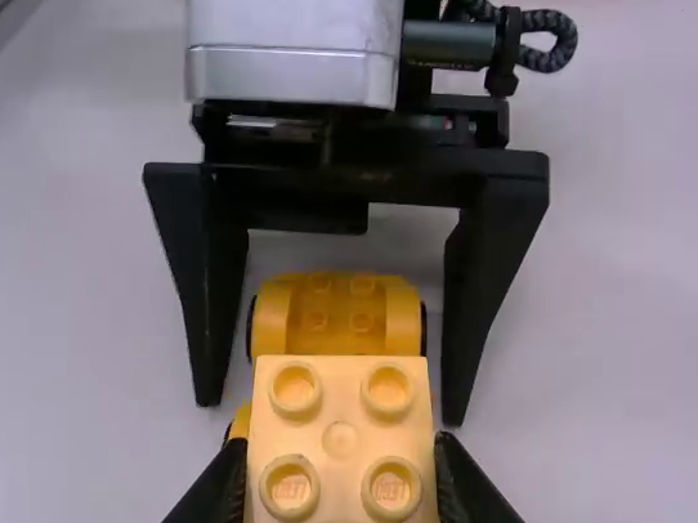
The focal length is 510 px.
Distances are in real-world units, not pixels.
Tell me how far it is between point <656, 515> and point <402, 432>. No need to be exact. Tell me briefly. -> Around 12 cm.
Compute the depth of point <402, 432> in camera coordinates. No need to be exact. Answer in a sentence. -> The camera is 9 cm from point <402, 432>.
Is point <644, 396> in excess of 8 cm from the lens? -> yes
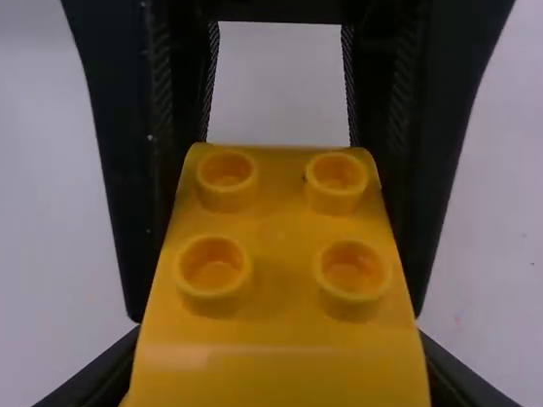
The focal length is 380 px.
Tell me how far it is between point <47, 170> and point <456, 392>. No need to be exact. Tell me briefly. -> Around 16 cm.
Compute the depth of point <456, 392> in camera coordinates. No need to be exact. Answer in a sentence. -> The camera is 6 cm from point <456, 392>.
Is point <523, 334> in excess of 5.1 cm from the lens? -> yes
